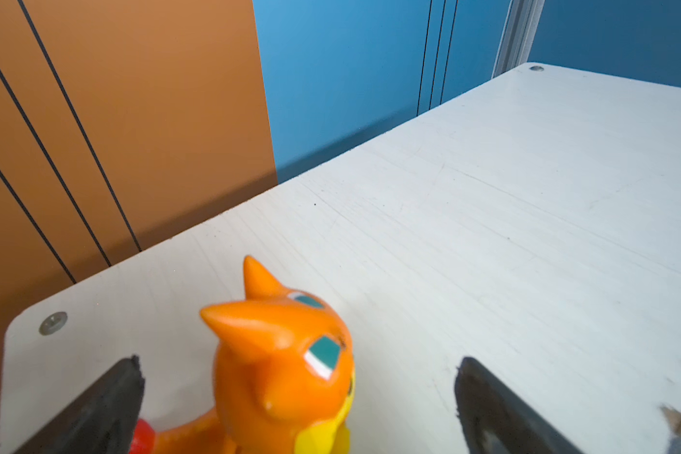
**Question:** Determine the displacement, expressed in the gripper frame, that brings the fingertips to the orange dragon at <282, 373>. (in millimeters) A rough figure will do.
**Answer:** 3 mm to the left / 21 mm up / 14 mm back

